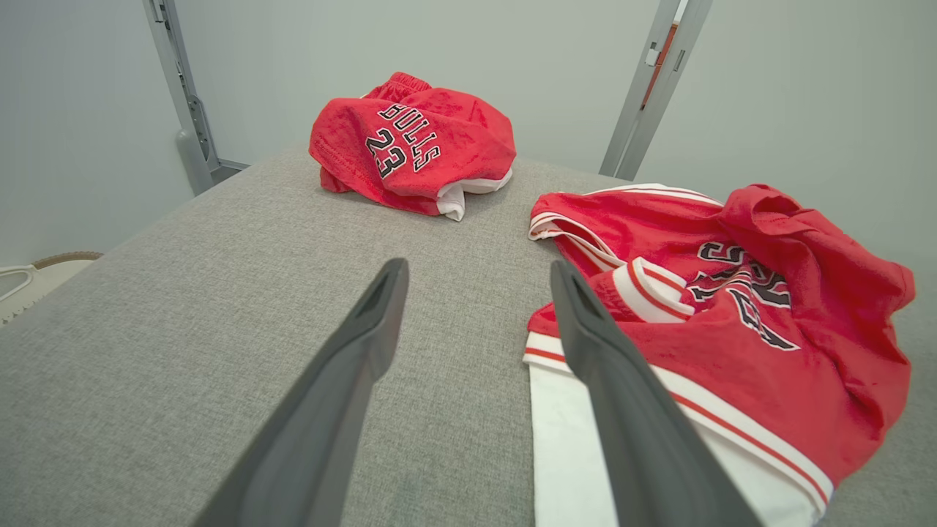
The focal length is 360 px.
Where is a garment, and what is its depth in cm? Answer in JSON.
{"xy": [411, 145], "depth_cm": 29.6}
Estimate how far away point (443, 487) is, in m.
0.161
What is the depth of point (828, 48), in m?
0.553
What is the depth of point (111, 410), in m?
0.168
